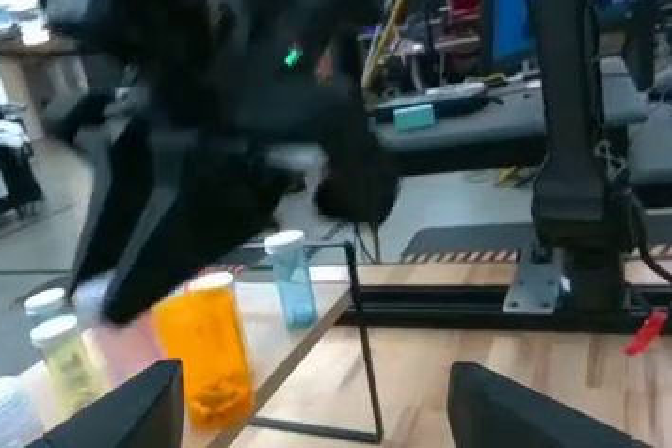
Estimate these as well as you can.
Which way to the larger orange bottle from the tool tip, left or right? Left
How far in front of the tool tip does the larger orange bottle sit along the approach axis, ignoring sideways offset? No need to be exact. 0.19 meters
